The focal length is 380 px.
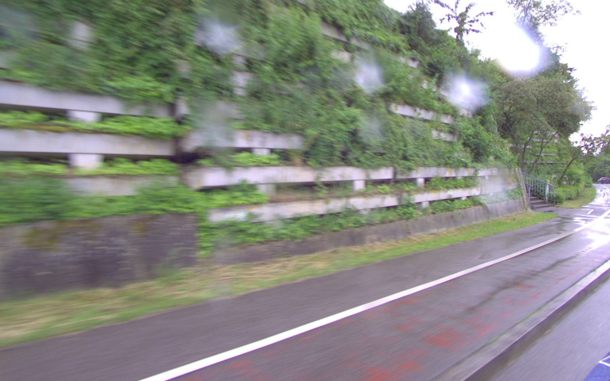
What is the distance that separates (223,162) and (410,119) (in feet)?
21.2

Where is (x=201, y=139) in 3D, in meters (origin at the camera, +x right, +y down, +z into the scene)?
(-1.55, -0.74, 5.62)

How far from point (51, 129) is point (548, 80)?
1045 inches

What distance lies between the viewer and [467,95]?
1468cm

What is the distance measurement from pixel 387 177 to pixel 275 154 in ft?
10.8

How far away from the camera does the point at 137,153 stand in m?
5.70

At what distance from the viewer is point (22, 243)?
4.00 metres

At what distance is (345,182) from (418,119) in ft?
14.3

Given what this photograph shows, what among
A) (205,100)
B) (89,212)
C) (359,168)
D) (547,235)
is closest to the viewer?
(89,212)

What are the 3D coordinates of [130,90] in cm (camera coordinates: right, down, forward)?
(-258, -143, 556)

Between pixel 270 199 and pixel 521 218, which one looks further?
pixel 521 218

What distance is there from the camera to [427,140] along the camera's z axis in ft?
33.1

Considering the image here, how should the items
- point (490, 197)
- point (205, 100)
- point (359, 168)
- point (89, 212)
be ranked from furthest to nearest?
point (490, 197) > point (359, 168) > point (205, 100) > point (89, 212)

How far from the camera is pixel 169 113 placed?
6015 mm

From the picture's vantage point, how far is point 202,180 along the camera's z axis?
5.55 metres

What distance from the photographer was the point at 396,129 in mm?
8753

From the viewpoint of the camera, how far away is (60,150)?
5.02 meters

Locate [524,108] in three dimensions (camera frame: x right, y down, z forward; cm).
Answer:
(1317, -473, 2221)

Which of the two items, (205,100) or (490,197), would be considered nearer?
(205,100)

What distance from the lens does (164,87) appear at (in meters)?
5.81

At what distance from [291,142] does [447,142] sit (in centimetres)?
668

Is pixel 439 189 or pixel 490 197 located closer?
pixel 439 189

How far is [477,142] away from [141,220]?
450 inches
